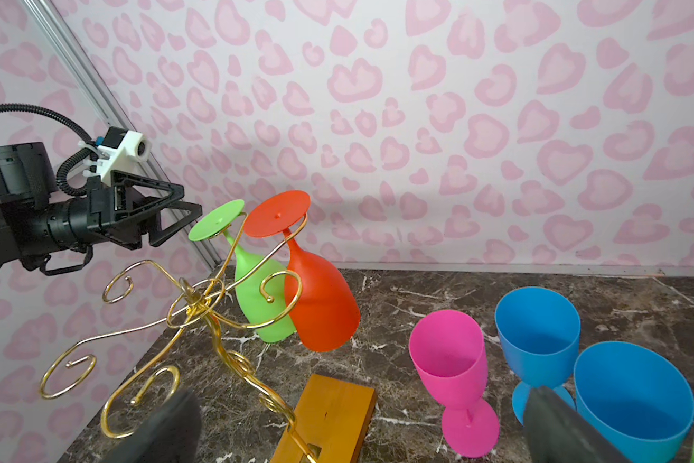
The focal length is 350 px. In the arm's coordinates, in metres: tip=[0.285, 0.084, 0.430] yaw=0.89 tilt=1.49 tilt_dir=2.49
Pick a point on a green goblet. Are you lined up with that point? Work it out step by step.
Green goblet: at (216, 222)
Going straight down, the gripper lands: below the picture
Offset right in the picture ≈ -0.210 m
Offset up in the picture ≈ 0.304 m
Picture right, in the arm's axes = (cos(yaw), sin(yaw)) = (cos(0.89), sin(0.89)) = (0.629, 0.777)
Picture up, in the arm's axes = (-sin(yaw), cos(yaw)) = (-0.777, 0.629)
Move = offset right × picture right + offset up × picture up = -0.210 × (0.629, 0.777) + 0.304 × (-0.777, 0.629) = (-0.368, 0.028) m
Goal = tip + move = (0.285, 0.084) + (-0.368, 0.028) = (-0.083, 0.112) m
Length of the move = √((-0.368)² + 0.028²) = 0.369 m
Lined up (within 0.02 m)? 0.369 ≥ 0.02, so no
